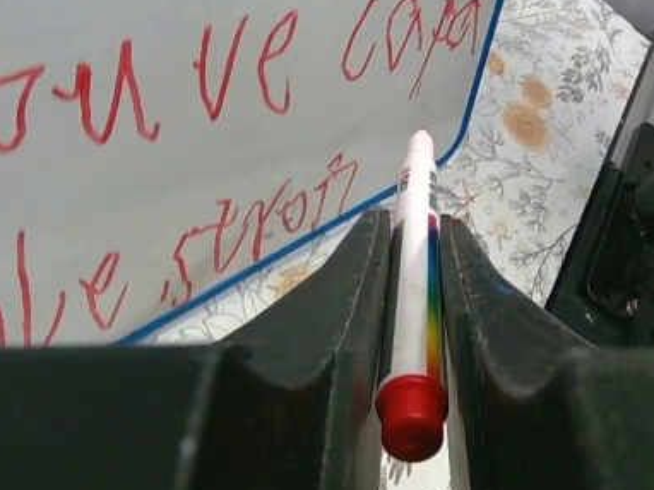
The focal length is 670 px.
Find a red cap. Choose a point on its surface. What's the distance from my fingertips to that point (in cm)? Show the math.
Where the fingertips would meet: at (415, 231), depth ~ 14.9 cm
Red cap: at (413, 401), depth ~ 9.3 cm
Ahead = object depth - fingertip depth = 9.3 - 14.9 = -5.6 cm
Right of the fingertips ~ 0.0 cm
Down from the fingertips ~ 1.7 cm
Total distance = sqrt(ahead**2 + right**2 + down**2) = sqrt((-5.6)**2 + 0.0**2 + 1.7**2) = 5.9 cm
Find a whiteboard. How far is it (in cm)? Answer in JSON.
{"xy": [178, 23], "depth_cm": 20.0}
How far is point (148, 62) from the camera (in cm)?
19.9
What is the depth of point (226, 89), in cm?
23.1
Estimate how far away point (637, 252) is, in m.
0.446
